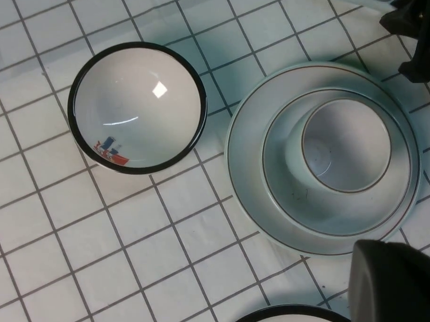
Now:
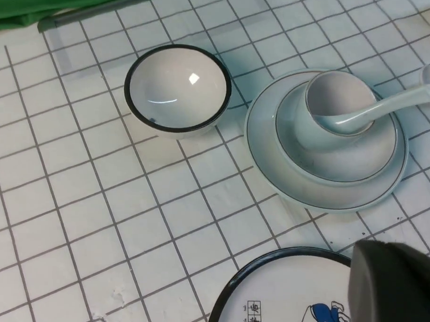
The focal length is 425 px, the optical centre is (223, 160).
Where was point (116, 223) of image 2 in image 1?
[73, 272]
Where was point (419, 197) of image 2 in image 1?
[428, 227]
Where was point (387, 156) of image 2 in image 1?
[397, 195]
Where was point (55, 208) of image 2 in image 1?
[1, 255]
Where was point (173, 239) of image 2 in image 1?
[142, 289]
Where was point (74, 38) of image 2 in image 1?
[3, 16]
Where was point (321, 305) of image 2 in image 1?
out of view
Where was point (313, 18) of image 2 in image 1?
out of view
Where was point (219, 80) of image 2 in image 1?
[191, 95]
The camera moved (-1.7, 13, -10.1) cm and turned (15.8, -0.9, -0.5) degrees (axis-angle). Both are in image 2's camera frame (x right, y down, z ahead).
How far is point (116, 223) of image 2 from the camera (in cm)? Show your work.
Same point in image 1: (73, 272)
Lens distortion: small
With the camera's turn undone = (73, 272) rotated by (-15.8, 0.9, 0.5) degrees = (61, 408)
Parallax in y = 408 − 223 = 185 px
Pixels from centre = 408 − 160 = 248 px
Depth = (focal length × move down − pixels from centre × move ahead) ÷ parallax = (425 × 13 − 248 × (-10.1)) ÷ 185 = (5525 − (-2504.8)) ÷ 185 = 8029.8 ÷ 185 = 43.4 cm
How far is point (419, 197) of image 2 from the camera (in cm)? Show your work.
Same point in image 1: (428, 227)
Lens distortion: small
With the camera's turn undone = (428, 227) rotated by (-15.8, 0.9, 0.5) degrees = (454, 359)
Parallax in y = 359 − 197 = 162 px
Pixels from centre = 359 − 160 = 199 px
Depth = (focal length × move down − pixels from centre × move ahead) ÷ parallax = (425 × 13 − 199 × (-10.1)) ÷ 162 = (5525 − (-2009.9)) ÷ 162 = 7534.9 ÷ 162 = 46.5 cm
